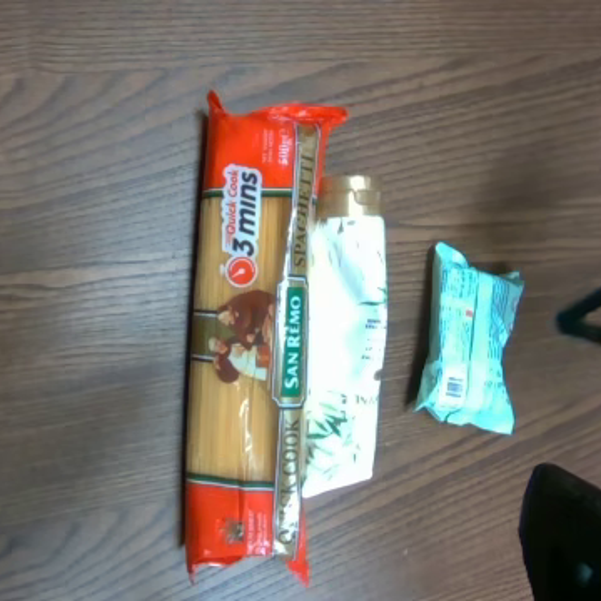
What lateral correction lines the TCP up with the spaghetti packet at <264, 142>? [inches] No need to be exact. Laterally, the spaghetti packet at <264, 142> lies away from the gripper tips by 1 in to the right.
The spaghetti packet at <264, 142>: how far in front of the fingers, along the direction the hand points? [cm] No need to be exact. The remaining forward travel before the fingers are even with the spaghetti packet at <264, 142> is 27 cm.
